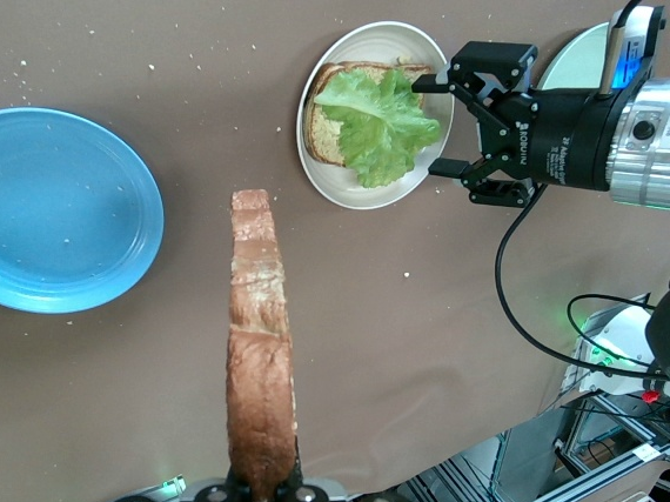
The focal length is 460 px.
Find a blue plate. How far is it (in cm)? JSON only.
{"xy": [41, 208], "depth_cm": 42.2}
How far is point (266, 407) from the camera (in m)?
0.12
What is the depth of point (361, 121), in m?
0.47
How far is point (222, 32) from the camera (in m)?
0.42
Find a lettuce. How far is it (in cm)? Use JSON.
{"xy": [386, 128], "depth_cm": 47.9}
